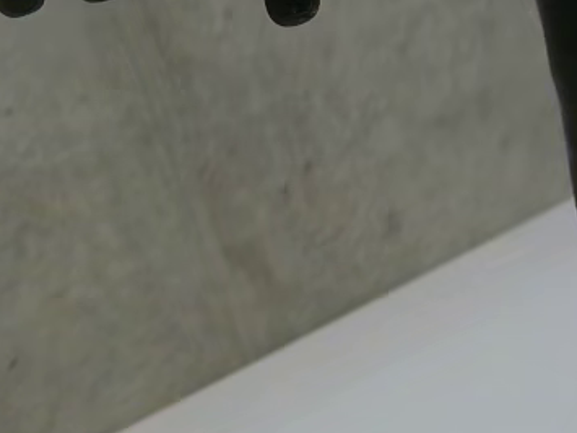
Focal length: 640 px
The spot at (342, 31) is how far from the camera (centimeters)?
72.5 cm
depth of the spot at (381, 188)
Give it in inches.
29.0 in
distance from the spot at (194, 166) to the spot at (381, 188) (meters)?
0.221 m
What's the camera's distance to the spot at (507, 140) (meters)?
0.815 m
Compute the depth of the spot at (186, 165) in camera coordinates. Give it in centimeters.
64.8 cm
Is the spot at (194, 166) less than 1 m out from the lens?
yes
